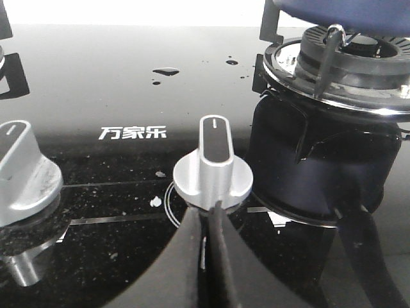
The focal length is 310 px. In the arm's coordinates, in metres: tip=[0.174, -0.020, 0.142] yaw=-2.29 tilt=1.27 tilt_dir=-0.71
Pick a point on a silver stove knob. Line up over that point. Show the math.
Silver stove knob: at (212, 169)
Where the gripper would land: (203, 284)
Error right in the image ≈ 0.004 m
Error up in the image ≈ 0.032 m
Image right, in the arm's axes = (cos(yaw), sin(yaw)) = (cos(-2.29), sin(-2.29)) = (-0.659, -0.752)
Image up, in the arm's axes = (-sin(yaw), cos(yaw)) = (0.752, -0.659)
Move = error right × image right + error up × image up = 0.004 × (-0.659, -0.752) + 0.032 × (0.752, -0.659) = (0.021, -0.024) m
Target = tip + move = (0.174, -0.020) + (0.021, -0.024) = (0.195, -0.044) m
Length of the move = √(0.021² + (-0.024)²) = 0.032 m
Already lined up (within 0.02 m)? 0.032 ≥ 0.02, so no
